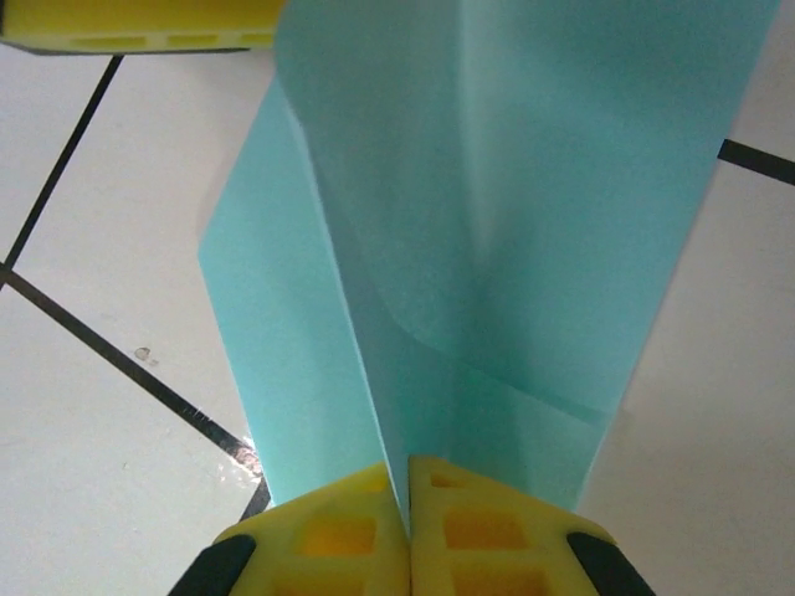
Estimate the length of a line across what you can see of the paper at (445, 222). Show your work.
Actual span ≈ 9.8 cm
Edges: (242, 151), (661, 298)
Apparent span = √((661 - 242)² + (298 - 151)²) = 444 px
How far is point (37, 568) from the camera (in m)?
0.120
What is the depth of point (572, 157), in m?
0.095
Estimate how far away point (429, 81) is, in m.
0.105
